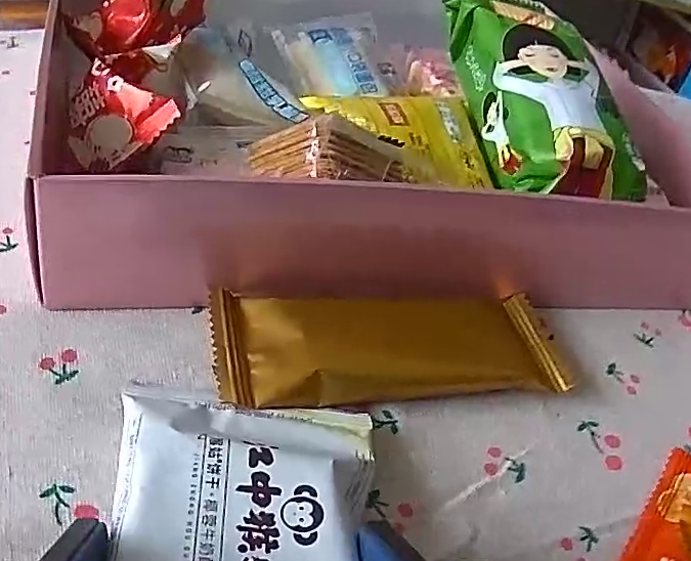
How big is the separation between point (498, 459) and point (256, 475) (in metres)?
0.081

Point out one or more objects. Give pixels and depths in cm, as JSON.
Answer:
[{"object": "pink box", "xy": [392, 253], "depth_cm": 21.9}, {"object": "green bag", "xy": [546, 104], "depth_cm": 24.2}, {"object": "gold wrapped bar", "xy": [387, 345], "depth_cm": 20.7}]

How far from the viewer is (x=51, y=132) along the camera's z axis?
0.685 feet

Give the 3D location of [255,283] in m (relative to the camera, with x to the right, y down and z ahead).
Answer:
(-0.025, 0.001, 0.214)

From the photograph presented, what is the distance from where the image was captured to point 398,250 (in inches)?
8.62

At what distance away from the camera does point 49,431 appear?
17.2 centimetres

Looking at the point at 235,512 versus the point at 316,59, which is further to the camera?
the point at 316,59

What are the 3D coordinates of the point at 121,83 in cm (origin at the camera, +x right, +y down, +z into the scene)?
(-7.0, -6.5, 23.3)

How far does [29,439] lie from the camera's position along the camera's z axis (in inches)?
6.65

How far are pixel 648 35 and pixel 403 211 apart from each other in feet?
4.751

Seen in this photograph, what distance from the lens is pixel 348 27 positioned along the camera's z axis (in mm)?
348

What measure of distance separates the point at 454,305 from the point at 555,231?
0.130 ft

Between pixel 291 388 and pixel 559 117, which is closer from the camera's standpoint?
pixel 291 388

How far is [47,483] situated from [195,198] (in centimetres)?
7.9

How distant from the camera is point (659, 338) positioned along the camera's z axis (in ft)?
0.848

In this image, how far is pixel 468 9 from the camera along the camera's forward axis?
270mm

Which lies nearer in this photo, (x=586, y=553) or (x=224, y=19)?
(x=586, y=553)

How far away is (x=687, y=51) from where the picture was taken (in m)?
1.325
